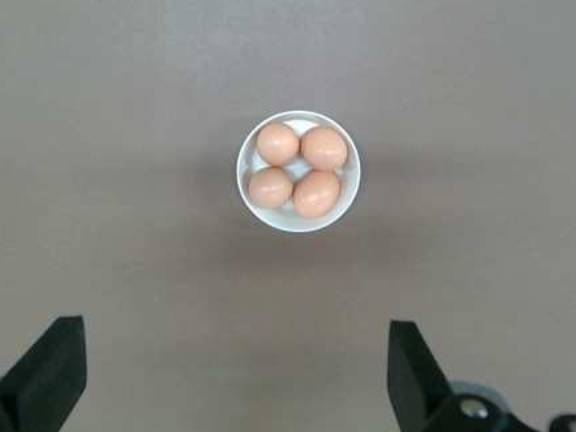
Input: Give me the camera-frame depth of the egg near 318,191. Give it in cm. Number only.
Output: 50.2
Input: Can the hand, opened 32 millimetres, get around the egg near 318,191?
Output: No.
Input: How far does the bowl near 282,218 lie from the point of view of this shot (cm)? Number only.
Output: 51.3
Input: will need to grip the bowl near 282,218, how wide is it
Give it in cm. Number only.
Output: 12.2
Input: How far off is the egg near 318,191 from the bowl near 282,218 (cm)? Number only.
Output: 4.6
